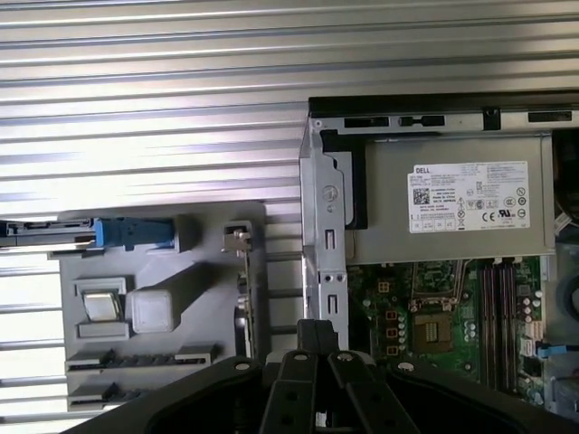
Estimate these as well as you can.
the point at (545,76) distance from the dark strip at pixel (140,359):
51.7 cm.
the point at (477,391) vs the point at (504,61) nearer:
The point at (477,391).
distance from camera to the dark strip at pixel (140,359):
36.6 cm.
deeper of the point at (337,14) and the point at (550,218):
The point at (337,14).
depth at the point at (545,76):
37.4 cm.
